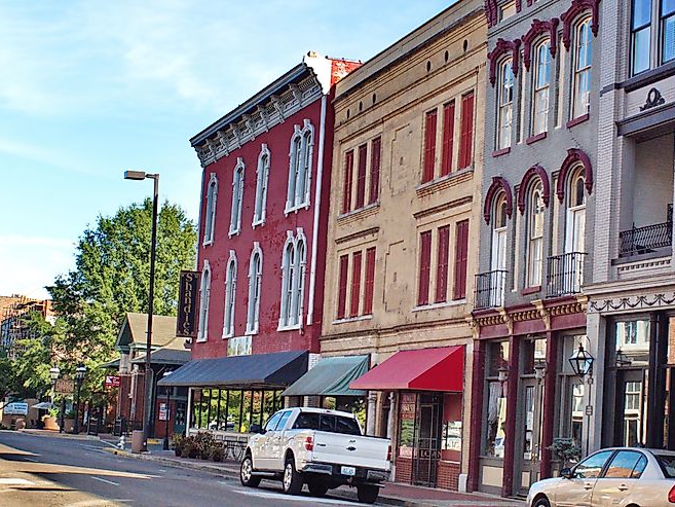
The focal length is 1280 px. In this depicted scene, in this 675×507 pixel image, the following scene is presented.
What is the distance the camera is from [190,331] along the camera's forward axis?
5191cm

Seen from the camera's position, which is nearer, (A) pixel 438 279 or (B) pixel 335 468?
(B) pixel 335 468

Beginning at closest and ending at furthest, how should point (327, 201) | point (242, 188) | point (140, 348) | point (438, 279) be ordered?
1. point (438, 279)
2. point (327, 201)
3. point (242, 188)
4. point (140, 348)

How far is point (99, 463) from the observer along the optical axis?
3590cm

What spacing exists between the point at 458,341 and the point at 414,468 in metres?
3.62

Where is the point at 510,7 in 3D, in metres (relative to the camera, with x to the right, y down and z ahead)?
(4.05, -5.77, 30.19)

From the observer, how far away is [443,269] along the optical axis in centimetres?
3256

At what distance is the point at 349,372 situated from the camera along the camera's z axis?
36.0 meters

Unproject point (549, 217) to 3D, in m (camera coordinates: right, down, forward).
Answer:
(4.55, -0.77, 27.62)

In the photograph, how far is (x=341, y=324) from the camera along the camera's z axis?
38691mm

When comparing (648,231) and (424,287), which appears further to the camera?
(424,287)

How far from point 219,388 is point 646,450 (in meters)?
31.3

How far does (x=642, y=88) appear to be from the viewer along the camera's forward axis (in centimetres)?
2471

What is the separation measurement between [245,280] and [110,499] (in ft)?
86.4

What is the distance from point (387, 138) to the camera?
36.7 metres

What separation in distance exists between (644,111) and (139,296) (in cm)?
5760

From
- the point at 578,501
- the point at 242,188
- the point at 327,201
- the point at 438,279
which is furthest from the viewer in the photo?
the point at 242,188

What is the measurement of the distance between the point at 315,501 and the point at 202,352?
27.3 metres

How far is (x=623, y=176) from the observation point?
2503cm

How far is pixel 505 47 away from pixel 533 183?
3.55m

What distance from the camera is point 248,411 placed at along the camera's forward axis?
45061 mm

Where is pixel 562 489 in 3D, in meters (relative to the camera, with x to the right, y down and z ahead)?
(3.34, 3.49, 19.09)
